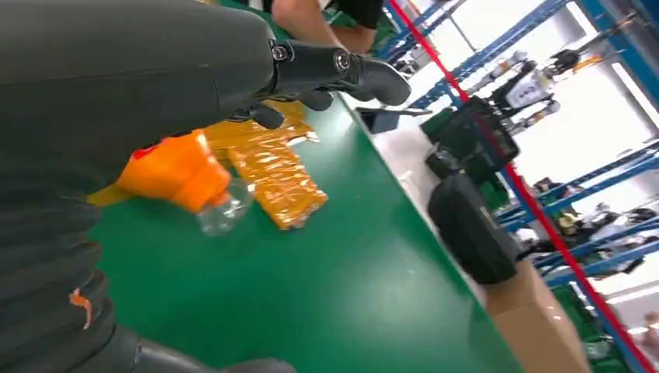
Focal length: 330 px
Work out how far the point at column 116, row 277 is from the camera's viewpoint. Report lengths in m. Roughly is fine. approximately 0.25 m
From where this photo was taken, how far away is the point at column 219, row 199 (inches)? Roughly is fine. approximately 13 in
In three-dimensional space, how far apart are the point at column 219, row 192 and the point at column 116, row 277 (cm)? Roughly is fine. approximately 11 cm
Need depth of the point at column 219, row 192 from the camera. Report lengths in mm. approximately 323 mm
